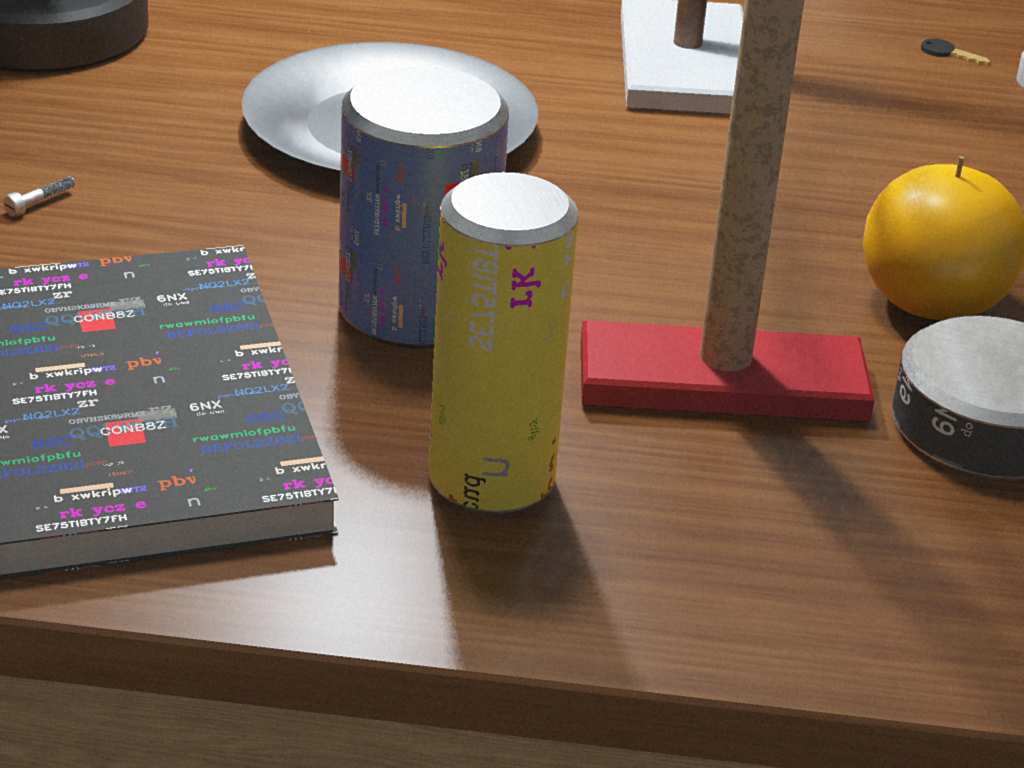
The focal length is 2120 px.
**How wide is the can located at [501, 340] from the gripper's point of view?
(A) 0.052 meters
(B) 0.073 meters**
(A)

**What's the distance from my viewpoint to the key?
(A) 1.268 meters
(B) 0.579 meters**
(A)

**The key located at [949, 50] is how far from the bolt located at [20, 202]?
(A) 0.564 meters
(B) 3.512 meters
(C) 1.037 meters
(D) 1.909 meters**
(A)

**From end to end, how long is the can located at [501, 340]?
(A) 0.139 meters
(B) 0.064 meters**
(A)

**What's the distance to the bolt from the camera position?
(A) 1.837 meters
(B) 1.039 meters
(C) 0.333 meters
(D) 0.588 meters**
(B)

